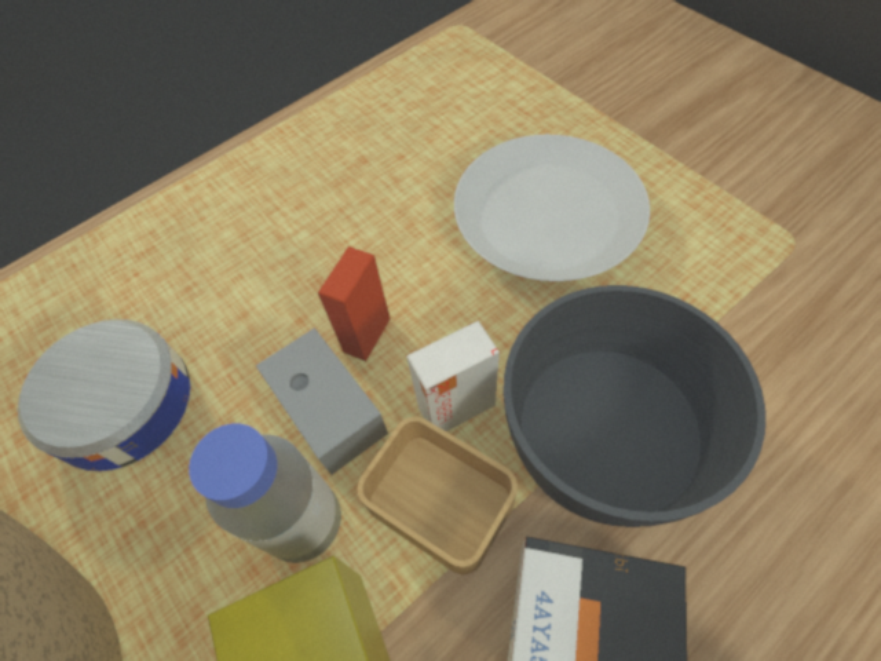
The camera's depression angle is 60 degrees.
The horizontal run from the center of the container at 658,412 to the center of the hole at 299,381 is 17.3 cm.
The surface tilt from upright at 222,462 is 90 degrees.
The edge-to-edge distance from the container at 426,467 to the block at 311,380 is 1.1 cm.
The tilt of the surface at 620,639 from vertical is 90 degrees.
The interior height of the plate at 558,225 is 1.3 cm.
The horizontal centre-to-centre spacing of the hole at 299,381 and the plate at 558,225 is 20.5 cm.
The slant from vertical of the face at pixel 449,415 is 0 degrees.
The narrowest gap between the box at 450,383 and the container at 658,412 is 0.4 cm.
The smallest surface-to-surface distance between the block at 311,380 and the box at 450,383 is 2.2 cm.
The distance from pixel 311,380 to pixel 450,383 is 8.5 cm.
